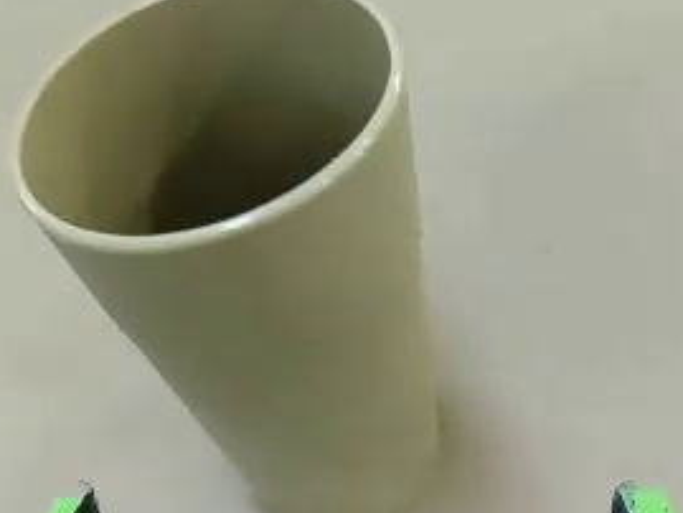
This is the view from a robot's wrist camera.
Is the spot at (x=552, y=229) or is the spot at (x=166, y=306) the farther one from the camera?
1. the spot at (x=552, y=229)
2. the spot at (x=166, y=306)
1
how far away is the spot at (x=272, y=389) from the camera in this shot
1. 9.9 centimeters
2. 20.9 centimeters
2
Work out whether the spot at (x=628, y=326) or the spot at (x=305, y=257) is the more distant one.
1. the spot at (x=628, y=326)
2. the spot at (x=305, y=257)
1
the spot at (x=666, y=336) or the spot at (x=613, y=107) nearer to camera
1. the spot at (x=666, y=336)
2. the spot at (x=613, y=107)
1
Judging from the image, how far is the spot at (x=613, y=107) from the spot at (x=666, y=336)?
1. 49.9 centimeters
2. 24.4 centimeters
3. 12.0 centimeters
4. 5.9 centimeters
3
